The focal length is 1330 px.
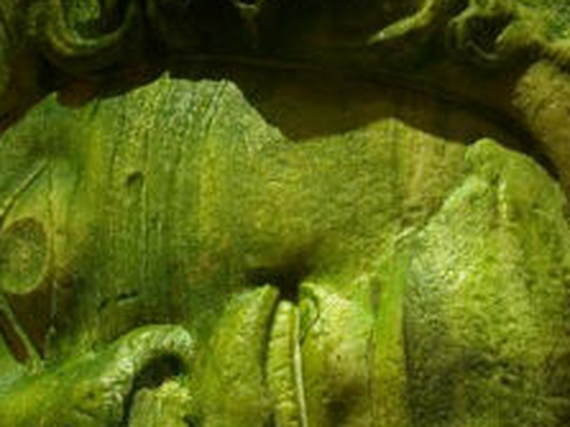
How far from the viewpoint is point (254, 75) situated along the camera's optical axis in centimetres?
192

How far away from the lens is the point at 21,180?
210 centimetres

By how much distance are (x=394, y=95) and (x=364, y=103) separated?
4cm

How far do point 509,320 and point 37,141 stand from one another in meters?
0.85

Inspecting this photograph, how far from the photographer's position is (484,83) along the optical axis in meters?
1.80

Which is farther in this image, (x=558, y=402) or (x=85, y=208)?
(x=85, y=208)

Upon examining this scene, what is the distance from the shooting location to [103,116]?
2030mm

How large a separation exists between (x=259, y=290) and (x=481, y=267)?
302 millimetres

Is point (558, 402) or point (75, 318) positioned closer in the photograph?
point (558, 402)

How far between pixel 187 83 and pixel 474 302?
563mm

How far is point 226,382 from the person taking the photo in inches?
68.8

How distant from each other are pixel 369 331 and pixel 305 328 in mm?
91

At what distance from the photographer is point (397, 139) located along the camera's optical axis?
1818 millimetres

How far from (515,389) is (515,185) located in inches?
10.6

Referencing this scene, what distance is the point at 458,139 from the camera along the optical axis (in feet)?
5.95

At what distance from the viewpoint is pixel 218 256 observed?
6.04 feet

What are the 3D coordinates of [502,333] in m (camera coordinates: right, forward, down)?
(0.27, 1.66, 0.15)

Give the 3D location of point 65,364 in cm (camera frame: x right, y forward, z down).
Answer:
(-32, 189, 22)

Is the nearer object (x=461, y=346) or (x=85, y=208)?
(x=461, y=346)

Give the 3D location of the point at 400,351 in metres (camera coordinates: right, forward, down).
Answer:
(0.14, 1.68, 0.17)

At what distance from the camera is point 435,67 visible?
181 centimetres
